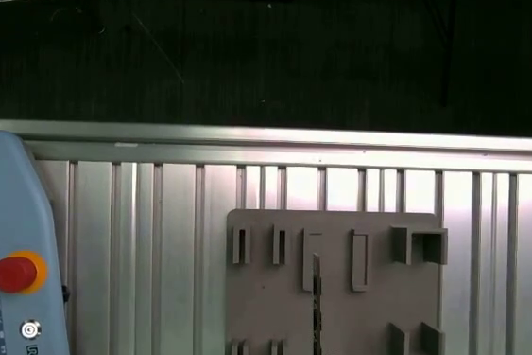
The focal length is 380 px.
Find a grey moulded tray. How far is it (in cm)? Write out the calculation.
Position in the image: (370, 314)
Edges: (226, 310), (437, 313)
Span in pixels = √((437 - 226)² + (313 - 310)²) = 211 px
Physical span ≈ 20.6 cm
Depth = focal length × physical span / span in pixels = 380 × 20.6 / 211 = 37.1 cm
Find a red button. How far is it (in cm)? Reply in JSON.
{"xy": [14, 275], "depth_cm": 29.7}
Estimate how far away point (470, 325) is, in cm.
37.7
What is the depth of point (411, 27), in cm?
116.2
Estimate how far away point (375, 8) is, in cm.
115.5
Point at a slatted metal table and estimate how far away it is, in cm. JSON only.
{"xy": [522, 277], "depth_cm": 38.1}
